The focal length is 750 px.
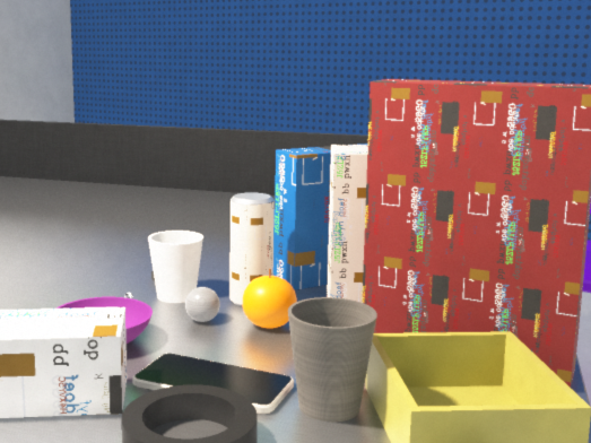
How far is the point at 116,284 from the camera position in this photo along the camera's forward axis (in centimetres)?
99.7

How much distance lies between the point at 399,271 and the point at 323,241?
24.0 cm

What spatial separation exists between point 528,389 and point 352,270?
9.85 inches

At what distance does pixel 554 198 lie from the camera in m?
0.697

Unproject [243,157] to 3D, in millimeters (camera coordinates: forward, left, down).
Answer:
(1598, 110, -136)

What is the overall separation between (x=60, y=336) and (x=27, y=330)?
0.033 meters

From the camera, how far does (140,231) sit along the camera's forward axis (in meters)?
1.277

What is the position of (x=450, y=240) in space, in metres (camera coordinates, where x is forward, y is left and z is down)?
(0.743, -0.149, 0.018)

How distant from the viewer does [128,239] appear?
4.017 feet

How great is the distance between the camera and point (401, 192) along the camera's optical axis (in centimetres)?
75.3

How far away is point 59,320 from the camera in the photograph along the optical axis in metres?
0.665

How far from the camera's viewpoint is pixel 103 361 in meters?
0.640

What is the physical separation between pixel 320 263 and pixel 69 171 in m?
0.913

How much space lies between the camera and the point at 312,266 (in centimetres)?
99.8

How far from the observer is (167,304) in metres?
0.926

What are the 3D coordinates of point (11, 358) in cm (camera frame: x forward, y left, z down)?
(62.6, 23.8, 11.6)

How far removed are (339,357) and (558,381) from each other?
0.174 metres
